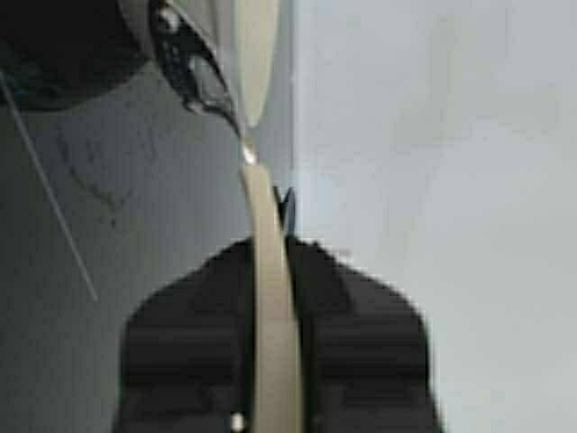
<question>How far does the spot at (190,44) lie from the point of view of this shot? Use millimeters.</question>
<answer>Depth: 142 millimeters.</answer>
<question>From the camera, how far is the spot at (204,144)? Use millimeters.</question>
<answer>I'd say 321 millimeters.</answer>
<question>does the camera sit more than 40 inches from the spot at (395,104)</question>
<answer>no</answer>
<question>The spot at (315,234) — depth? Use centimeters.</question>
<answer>I'd say 85.6 centimeters.</answer>
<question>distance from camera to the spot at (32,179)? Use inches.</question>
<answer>Around 5.9 inches.</answer>
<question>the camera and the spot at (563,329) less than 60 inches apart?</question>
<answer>yes</answer>
